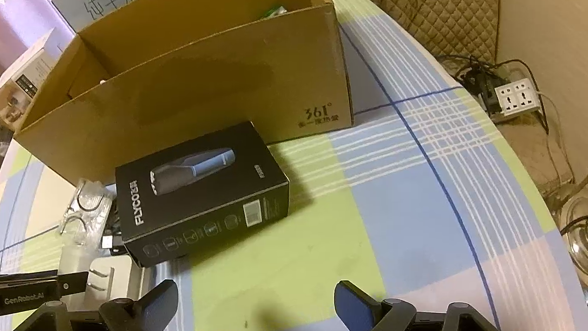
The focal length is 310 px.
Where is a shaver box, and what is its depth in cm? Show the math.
Position in the image: (194, 195)
Edges: (120, 221), (279, 168)
Apparent size = √((279 − 120)² + (221 − 168)²) = 168 px
Real size ≈ 12.4 cm
Depth = focal length × real size / apparent size = 310 × 12.4 / 168 = 22.9 cm
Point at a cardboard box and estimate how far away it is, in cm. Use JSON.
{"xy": [214, 65], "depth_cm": 20.8}
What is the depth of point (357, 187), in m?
0.244
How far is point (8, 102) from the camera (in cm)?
44.4
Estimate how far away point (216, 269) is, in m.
0.250
